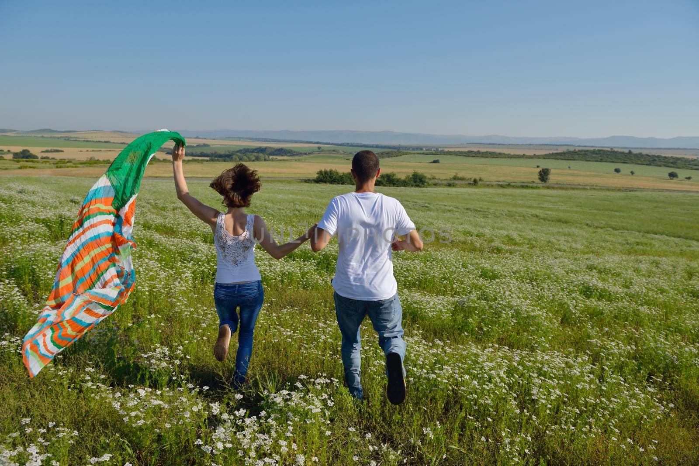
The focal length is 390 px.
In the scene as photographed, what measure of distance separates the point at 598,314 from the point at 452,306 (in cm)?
328

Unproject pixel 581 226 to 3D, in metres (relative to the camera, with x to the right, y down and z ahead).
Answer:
(16.98, -0.46, 28.91)

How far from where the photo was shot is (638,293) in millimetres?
9875

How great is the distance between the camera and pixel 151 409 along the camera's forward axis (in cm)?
329

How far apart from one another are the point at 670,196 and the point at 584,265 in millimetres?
60553

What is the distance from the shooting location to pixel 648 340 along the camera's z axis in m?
6.55

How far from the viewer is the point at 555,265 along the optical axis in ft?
42.9

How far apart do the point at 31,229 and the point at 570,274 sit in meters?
14.6

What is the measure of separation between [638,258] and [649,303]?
954 cm

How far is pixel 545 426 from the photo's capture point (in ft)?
13.1

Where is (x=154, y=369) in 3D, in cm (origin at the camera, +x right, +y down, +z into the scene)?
(-207, 146, 420)

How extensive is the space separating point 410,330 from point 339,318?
2730 millimetres

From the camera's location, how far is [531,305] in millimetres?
8016

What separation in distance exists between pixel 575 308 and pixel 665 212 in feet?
142

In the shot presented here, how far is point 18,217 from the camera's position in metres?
11.5

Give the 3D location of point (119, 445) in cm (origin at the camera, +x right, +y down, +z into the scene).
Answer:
(-182, 169, 313)

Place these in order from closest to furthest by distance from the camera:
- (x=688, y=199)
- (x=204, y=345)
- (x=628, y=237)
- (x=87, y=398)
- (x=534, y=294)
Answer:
(x=87, y=398)
(x=204, y=345)
(x=534, y=294)
(x=628, y=237)
(x=688, y=199)

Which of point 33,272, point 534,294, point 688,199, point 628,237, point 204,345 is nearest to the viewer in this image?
point 204,345

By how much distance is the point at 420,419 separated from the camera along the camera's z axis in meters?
3.81

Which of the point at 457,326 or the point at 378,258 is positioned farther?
the point at 457,326

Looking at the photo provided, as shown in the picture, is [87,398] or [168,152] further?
[168,152]

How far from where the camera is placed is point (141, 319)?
554cm

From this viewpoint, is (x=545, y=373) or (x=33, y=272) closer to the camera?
(x=545, y=373)
